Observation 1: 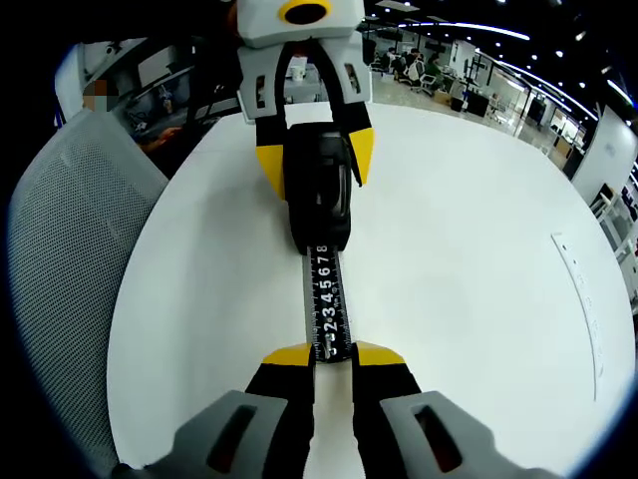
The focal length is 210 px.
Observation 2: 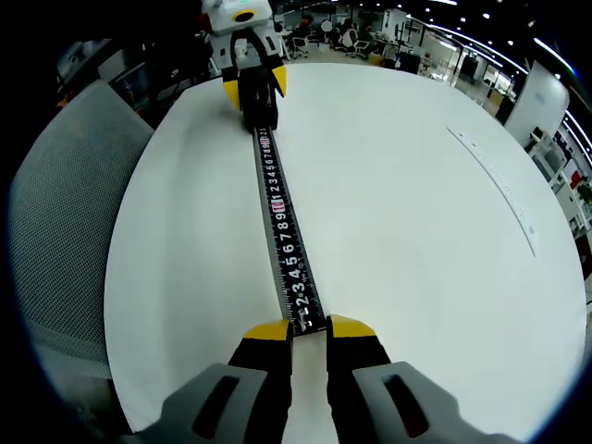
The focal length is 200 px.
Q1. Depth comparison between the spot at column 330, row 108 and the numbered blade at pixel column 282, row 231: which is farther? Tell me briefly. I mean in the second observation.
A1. Looks like the spot at column 330, row 108.

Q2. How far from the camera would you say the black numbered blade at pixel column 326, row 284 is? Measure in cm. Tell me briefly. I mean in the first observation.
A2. Close to 14.0 cm.

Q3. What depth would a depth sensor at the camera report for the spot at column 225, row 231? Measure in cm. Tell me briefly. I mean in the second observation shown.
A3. Maybe 16.4 cm.

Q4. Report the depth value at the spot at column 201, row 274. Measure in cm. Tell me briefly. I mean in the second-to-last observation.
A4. Close to 15.5 cm.

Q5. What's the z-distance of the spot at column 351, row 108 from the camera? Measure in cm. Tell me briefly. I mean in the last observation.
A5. Close to 28.1 cm.

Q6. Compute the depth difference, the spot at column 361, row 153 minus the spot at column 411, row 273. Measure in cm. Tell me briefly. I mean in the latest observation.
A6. by 7.4 cm

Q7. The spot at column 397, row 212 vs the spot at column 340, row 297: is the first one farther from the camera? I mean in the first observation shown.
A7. yes

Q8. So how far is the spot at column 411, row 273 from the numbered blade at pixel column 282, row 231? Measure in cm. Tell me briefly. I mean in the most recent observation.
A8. approx 11.2 cm

